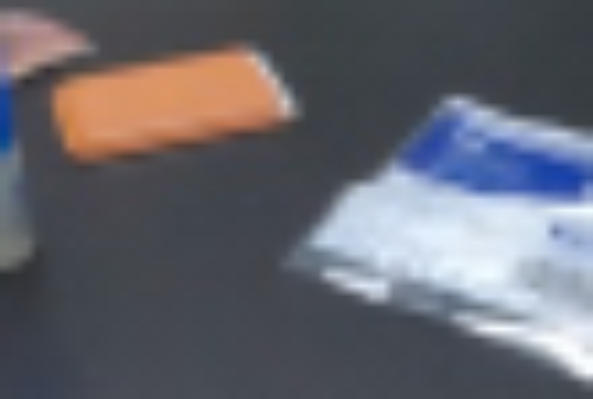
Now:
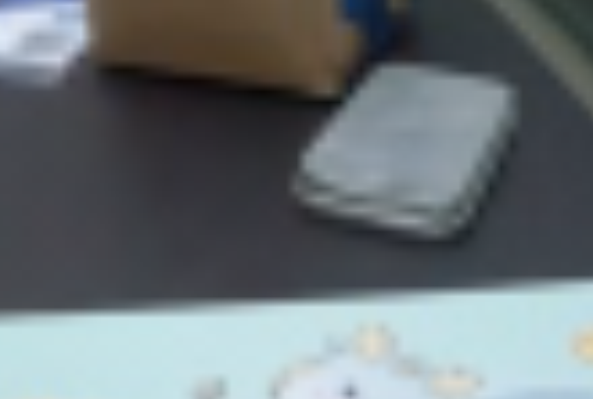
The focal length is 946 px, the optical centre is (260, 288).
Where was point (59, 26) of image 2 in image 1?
[563, 250]
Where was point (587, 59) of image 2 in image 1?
out of view
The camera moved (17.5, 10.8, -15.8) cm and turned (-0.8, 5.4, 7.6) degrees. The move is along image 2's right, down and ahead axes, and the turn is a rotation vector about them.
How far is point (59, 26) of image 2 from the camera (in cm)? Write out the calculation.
In image 1: (563, 250)
Lens distortion: too large to triangulate
Depth: about 47.2 cm
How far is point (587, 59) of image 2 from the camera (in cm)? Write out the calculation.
In image 1: out of view, so can't triangulate
Depth: about 185.6 cm
